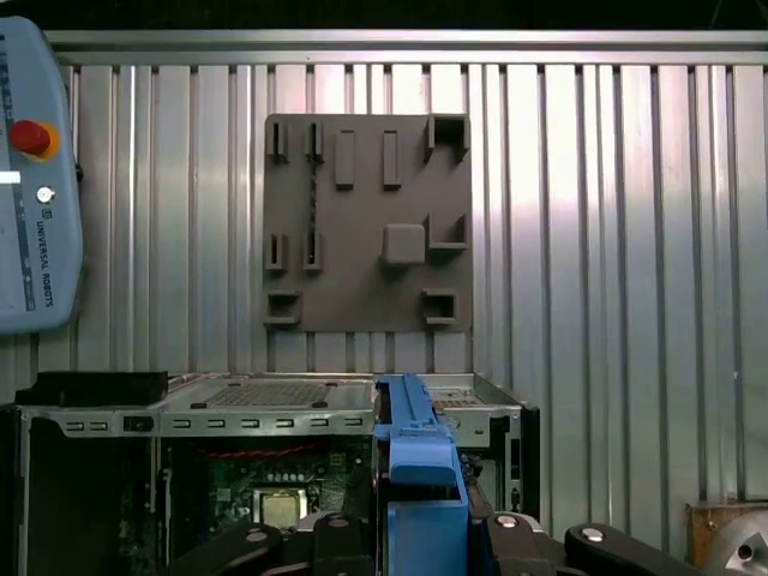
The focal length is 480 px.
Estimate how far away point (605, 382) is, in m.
0.479
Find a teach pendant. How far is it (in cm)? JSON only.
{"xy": [36, 180], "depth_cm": 43.6}
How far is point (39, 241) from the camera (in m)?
0.435
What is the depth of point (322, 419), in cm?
30.5
